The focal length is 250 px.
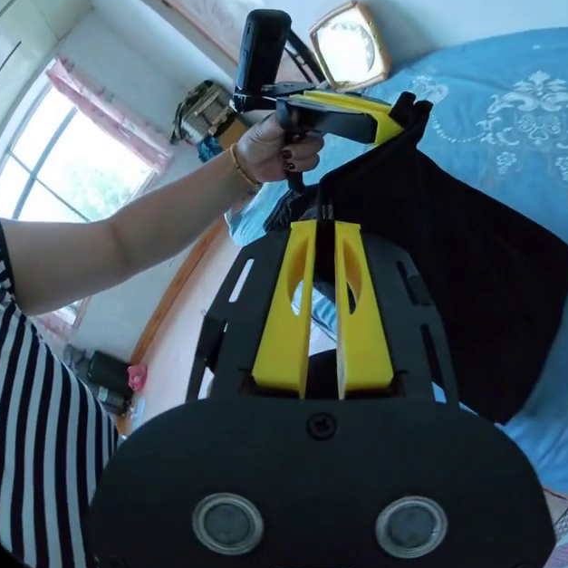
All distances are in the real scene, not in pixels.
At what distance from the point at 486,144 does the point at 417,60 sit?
0.690 m

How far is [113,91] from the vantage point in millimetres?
2178

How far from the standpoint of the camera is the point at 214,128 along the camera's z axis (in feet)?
6.833

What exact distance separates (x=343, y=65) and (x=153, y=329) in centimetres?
387.8

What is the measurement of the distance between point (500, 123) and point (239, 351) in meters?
0.627

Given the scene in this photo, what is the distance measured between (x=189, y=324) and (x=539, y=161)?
9.855ft

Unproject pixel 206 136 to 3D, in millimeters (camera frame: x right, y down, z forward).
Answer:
(-827, -1414, 2197)

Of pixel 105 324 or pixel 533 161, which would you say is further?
pixel 105 324

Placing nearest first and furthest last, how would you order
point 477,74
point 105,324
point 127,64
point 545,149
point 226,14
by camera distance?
point 545,149, point 477,74, point 226,14, point 127,64, point 105,324

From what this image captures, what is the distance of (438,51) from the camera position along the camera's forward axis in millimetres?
566

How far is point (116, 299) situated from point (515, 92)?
13.674 ft

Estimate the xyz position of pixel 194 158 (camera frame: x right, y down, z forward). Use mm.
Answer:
(-1200, -1530, 2905)

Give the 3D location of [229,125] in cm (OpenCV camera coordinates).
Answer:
(-62.6, -161.6, 230.3)

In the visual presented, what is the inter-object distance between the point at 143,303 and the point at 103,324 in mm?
726

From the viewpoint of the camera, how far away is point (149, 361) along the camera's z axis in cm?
333.9

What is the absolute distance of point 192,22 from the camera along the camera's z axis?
1368mm

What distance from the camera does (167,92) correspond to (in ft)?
8.008

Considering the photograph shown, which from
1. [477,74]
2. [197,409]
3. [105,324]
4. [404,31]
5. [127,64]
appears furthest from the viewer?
[105,324]

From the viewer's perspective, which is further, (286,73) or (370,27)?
(286,73)

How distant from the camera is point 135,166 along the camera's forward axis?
9.149 feet

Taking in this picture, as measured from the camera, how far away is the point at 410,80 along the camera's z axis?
63.2cm

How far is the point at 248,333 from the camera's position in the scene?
0.249 feet
